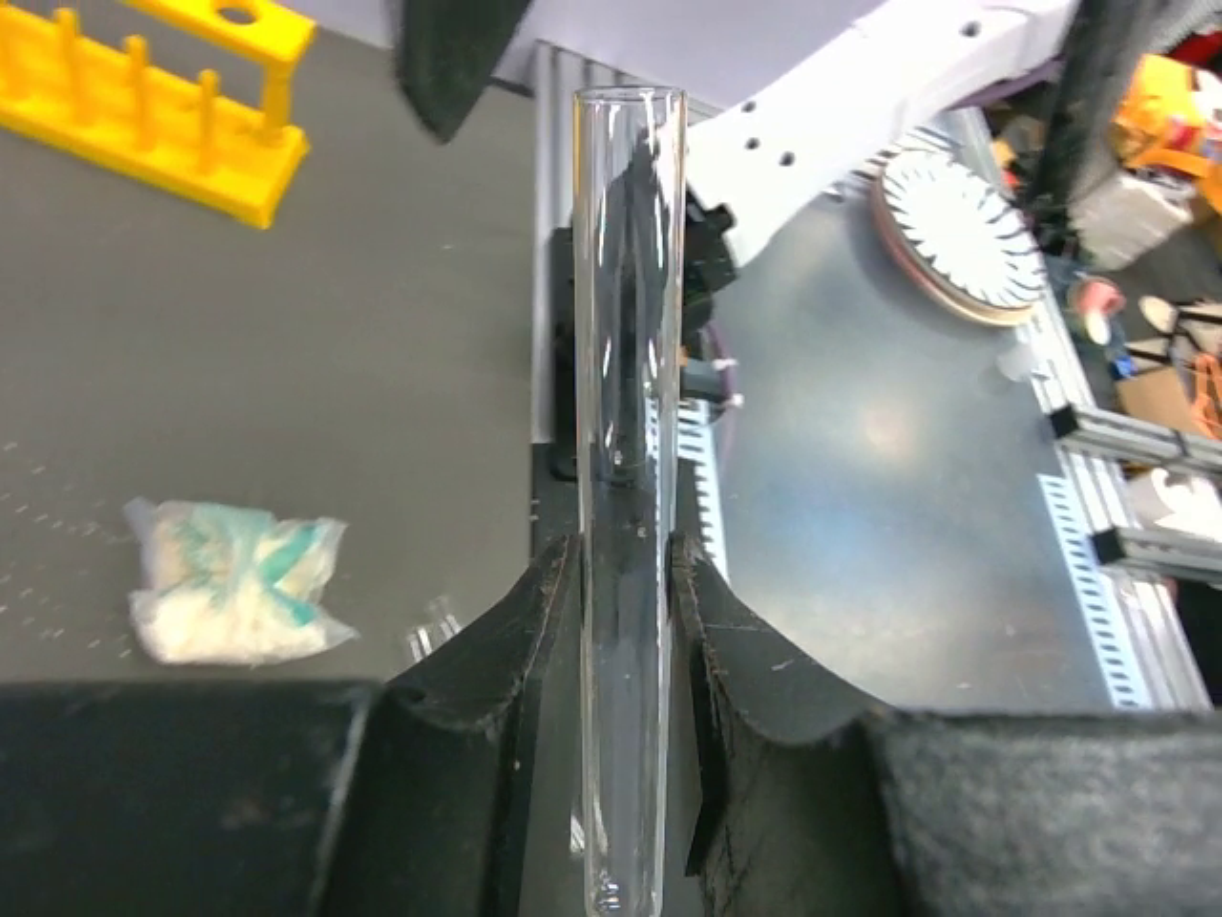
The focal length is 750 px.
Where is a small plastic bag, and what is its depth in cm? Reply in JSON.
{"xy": [235, 577], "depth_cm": 32.3}
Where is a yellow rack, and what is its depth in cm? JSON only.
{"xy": [83, 96], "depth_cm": 40.8}
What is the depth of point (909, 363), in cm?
65.7
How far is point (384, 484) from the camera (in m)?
0.41
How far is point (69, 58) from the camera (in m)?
0.40
